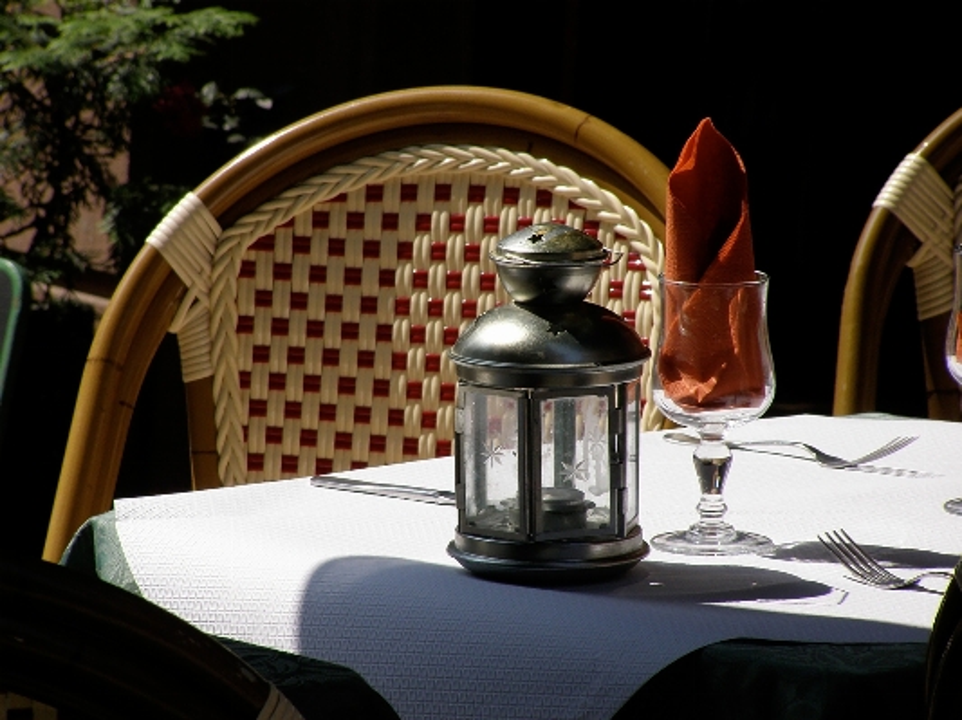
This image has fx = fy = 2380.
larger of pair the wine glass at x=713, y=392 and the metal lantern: The metal lantern
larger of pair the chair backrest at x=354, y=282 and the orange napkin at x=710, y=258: The chair backrest
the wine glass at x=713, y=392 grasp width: 0.07m
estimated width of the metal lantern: 0.10m
